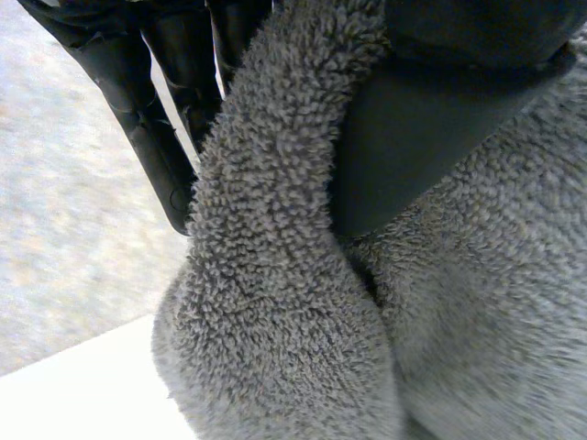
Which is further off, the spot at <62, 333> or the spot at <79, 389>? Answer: spot at <62, 333>
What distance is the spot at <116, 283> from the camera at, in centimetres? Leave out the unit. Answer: 64.8
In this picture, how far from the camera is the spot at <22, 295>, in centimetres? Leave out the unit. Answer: 58.8
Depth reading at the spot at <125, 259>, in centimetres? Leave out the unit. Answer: 65.1
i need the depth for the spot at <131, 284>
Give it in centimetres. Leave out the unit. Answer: 65.9
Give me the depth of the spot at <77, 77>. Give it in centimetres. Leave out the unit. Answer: 59.9
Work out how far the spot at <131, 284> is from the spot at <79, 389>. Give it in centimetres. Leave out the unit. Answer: 20.0
